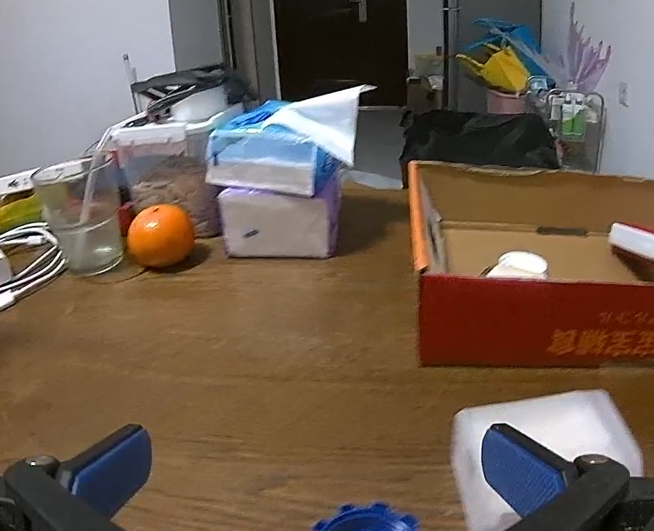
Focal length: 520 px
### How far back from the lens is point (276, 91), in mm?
4570 mm from the camera.

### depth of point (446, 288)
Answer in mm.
I'd say 297 mm.

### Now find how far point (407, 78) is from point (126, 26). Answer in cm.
Just about 269.4 cm.

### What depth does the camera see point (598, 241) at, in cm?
Maybe 48.4 cm.

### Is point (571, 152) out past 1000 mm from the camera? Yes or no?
Yes

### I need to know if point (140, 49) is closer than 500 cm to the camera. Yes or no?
Yes

